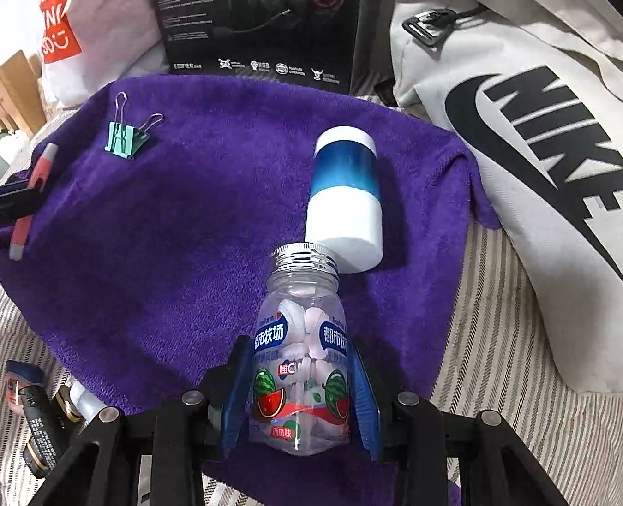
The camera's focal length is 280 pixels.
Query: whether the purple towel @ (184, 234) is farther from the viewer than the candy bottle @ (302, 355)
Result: Yep
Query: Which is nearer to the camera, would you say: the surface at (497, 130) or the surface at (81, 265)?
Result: The surface at (497, 130)
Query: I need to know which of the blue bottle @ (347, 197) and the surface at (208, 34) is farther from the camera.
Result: The surface at (208, 34)
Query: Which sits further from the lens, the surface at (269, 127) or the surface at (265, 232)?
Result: The surface at (269, 127)
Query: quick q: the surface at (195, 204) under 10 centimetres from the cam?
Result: Nope
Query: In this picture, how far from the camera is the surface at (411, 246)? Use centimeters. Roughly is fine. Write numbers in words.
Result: Fifteen centimetres
